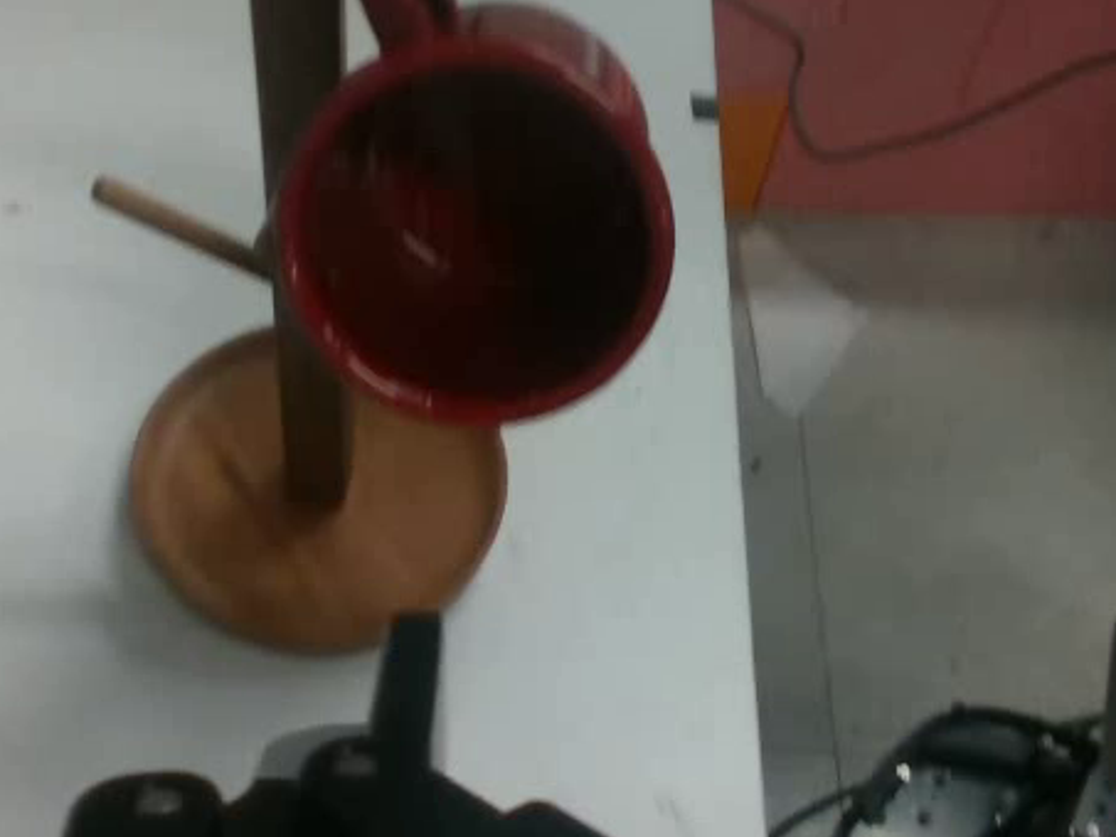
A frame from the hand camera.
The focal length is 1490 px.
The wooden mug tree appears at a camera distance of 58.7 centimeters.
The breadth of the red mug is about 9.1 centimeters.
